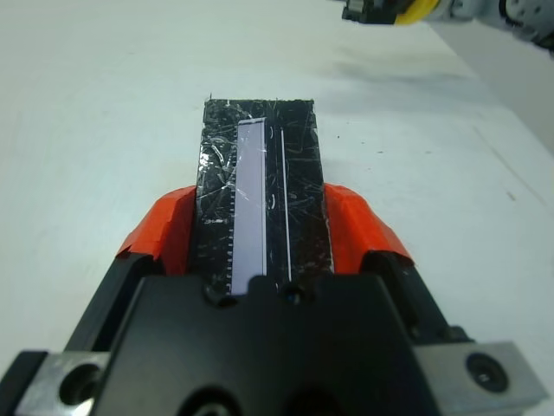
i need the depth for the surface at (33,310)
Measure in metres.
0.111 metres from the camera.

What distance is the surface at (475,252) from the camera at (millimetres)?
Depth: 137 millimetres.

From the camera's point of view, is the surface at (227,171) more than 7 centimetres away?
Yes.

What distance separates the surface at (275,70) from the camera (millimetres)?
I'd estimate 262 millimetres.

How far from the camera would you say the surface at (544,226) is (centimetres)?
14.9 centimetres from the camera.

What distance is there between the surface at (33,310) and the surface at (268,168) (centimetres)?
Just about 12.1 centimetres.

